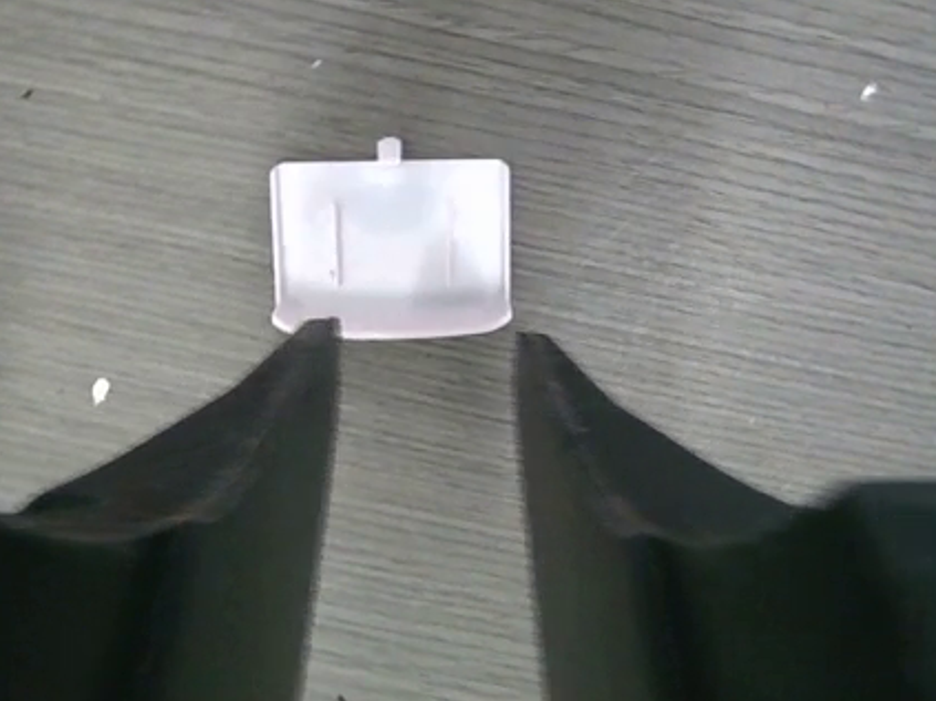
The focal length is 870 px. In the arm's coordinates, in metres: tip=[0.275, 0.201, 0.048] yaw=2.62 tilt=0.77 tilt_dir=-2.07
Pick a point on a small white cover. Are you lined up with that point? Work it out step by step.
Small white cover: at (388, 244)
Spot straight below the gripper: (429, 315)
Error right in the image ≈ -0.009 m
Error up in the image ≈ 0.016 m
Image right, in the arm's axes = (cos(yaw), sin(yaw)) = (cos(2.62), sin(2.62)) = (-0.867, 0.498)
Image up, in the arm's axes = (-sin(yaw), cos(yaw)) = (-0.498, -0.867)
Move = error right × image right + error up × image up = -0.009 × (-0.867, 0.498) + 0.016 × (-0.498, -0.867) = (0.000, -0.018) m
New position = tip + move = (0.275, 0.201) + (0.000, -0.018) = (0.275, 0.183) m
Distance to move = √(0.000² + (-0.018)²) = 0.018 m
Lined up (within 0.02 m)? 0.018 < 0.02, so yes
